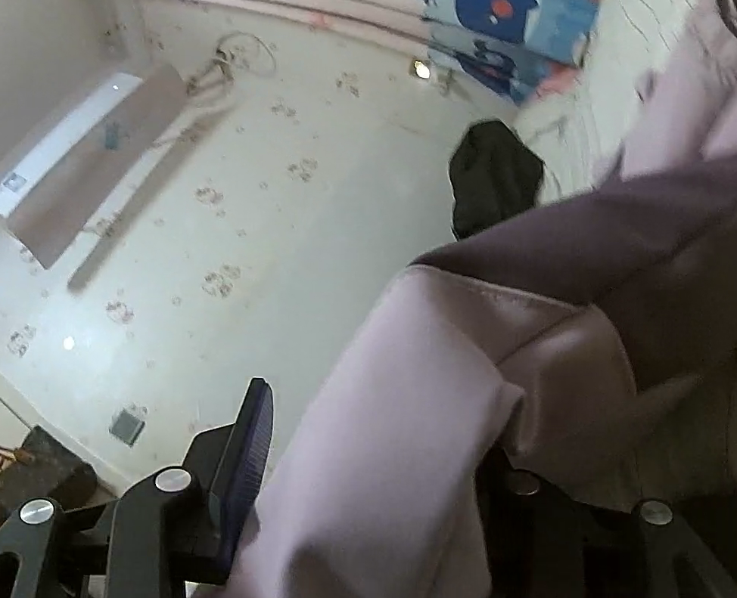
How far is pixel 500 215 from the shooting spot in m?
1.106

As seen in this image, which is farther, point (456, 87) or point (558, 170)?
point (456, 87)

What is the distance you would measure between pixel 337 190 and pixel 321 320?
524 millimetres

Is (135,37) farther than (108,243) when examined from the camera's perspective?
Yes

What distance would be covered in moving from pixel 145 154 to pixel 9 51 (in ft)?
3.140

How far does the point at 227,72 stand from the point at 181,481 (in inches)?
94.05

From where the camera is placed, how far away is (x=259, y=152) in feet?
5.918

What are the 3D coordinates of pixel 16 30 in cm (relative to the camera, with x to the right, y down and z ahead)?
(-167.5, -128.2, 148.1)

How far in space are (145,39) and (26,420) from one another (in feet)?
6.638

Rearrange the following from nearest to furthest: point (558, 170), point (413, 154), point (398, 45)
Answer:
point (558, 170) → point (398, 45) → point (413, 154)

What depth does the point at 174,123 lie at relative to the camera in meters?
1.918

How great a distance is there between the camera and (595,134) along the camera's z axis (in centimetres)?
90.9

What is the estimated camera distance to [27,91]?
172.8cm

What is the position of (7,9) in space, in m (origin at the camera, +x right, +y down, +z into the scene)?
(-1.671, -1.347, 1.365)

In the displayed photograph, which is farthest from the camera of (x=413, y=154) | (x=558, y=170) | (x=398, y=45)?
(x=413, y=154)

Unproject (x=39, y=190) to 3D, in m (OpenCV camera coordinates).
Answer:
(-1.299, -0.419, 1.482)

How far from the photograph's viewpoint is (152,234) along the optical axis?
1.635m

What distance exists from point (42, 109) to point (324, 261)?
5.966 feet

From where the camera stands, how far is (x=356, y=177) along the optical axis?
5.626ft

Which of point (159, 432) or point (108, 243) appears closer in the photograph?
point (159, 432)

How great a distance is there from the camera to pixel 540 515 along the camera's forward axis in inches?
2.98

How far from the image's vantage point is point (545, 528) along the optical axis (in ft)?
0.238

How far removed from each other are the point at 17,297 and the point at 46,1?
1.488 metres
